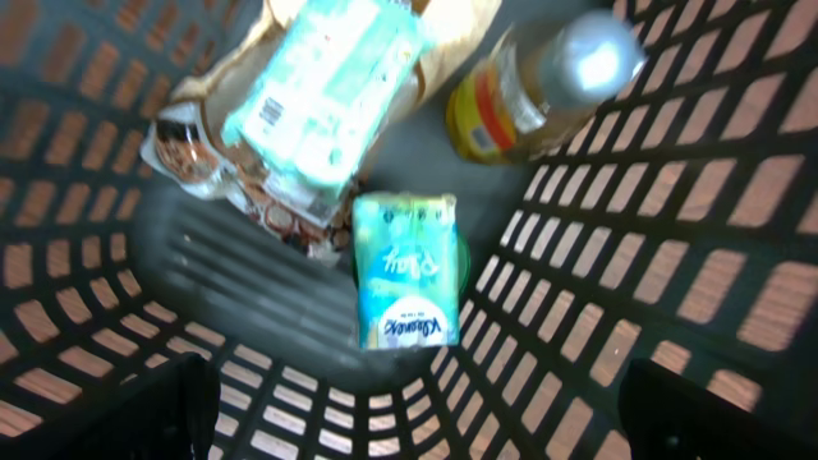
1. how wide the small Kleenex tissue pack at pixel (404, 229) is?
48 mm.
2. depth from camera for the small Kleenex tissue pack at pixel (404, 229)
198 mm.
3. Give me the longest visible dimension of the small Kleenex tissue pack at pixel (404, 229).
74 mm.
